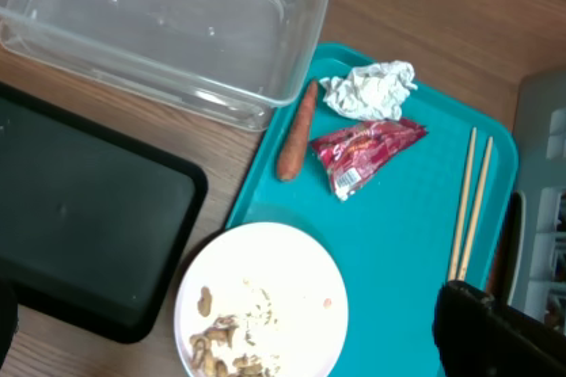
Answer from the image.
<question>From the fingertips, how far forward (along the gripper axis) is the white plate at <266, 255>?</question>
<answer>In the gripper's forward direction, the gap from the tips to the white plate at <266, 255> measures 30.5 centimetres.</answer>
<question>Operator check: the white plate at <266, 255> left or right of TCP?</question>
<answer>To reach the white plate at <266, 255>, the hand has to go right.</answer>
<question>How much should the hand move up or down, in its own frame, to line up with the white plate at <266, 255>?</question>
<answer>The TCP, moving up or down in the tool frame to center on the white plate at <266, 255>, needs to go 24.9 centimetres down.</answer>
